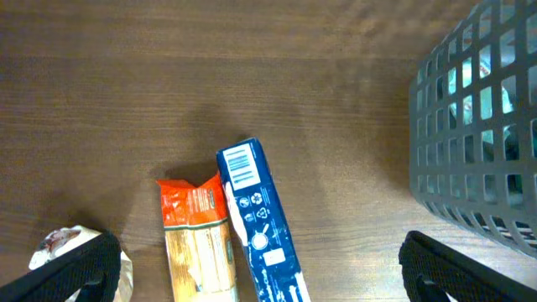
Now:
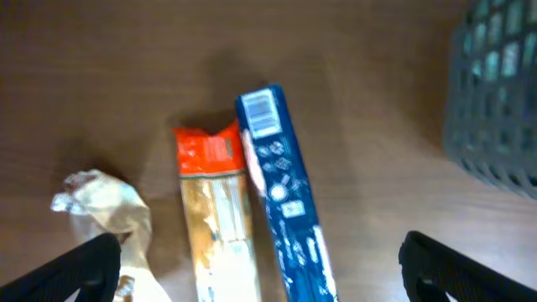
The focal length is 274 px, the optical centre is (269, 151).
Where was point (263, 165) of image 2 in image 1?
[244, 215]
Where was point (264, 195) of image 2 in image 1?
[246, 244]
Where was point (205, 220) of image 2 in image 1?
[189, 271]
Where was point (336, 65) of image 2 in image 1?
[309, 116]
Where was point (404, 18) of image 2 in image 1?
[367, 74]
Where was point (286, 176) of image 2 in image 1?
[267, 225]
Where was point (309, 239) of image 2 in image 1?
[291, 287]
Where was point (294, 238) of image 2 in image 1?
[277, 287]
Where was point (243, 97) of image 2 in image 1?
[224, 152]
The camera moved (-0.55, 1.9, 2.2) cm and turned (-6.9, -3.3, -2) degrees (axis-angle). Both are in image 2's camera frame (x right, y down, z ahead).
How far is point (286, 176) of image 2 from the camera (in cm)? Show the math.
Match in image 1: (267, 225)
Lens distortion: small
With the camera's turn undone = (267, 225) rotated by (6.9, 3.3, 2) degrees = (281, 191)
Parallax in y = 191 - 176 = 15 px
Pixels from centre = 191 - 151 = 40 px
Depth = (focal length × move down - pixels from centre × move ahead) / parallax = (274 × 1.9 - 40 × 2.2) / 15 = (520.6 - 88) / 15 = 432.6 / 15 = 28.8 cm
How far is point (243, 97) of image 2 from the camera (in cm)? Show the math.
Match in image 1: (224, 152)
Lens distortion: small
With the camera's turn undone = (224, 152) rotated by (6.9, 3.3, 2) degrees = (240, 118)
Parallax in y = 118 - 97 = 21 px
Pixels from centre = 118 - 151 = -33 px
Depth = (focal length × move down - pixels from centre × move ahead) / parallax = (274 × 1.9 - (-33) × 2.2) / 21 = (520.6 - (-72.6)) / 21 = 593.2 / 21 = 28.2 cm
